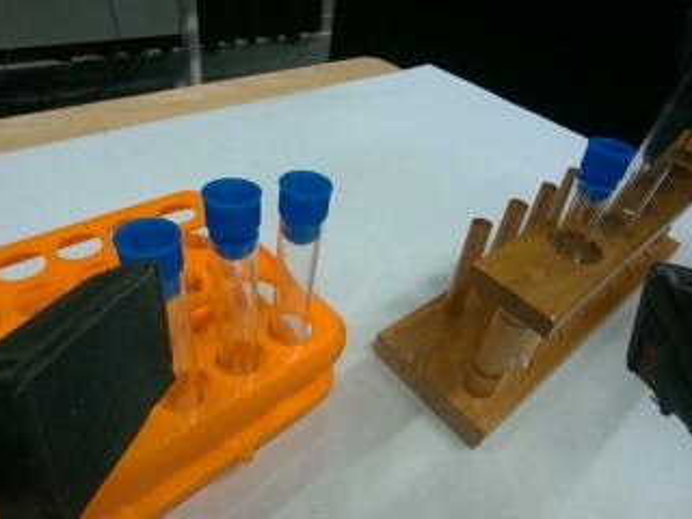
1. Can you estimate how long the blue cap at (232, 195) is? Round it.
1 inch
2. distance camera the blue cap at (232, 195)
Round it.
5 inches
